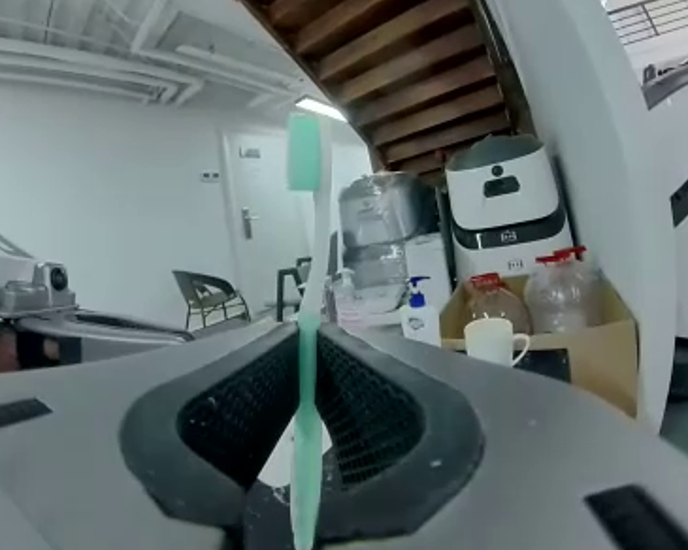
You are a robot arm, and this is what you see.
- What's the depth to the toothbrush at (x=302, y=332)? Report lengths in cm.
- 11.1 centimetres from the camera.
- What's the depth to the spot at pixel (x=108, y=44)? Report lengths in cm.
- 129.7 centimetres from the camera.
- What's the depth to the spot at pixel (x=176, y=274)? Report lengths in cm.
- 205.2 centimetres from the camera.
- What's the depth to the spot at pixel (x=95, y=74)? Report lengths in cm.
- 129.5 centimetres from the camera.
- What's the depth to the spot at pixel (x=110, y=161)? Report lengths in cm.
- 174.2 centimetres from the camera.
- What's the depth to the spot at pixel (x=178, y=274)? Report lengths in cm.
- 204.4 centimetres from the camera.
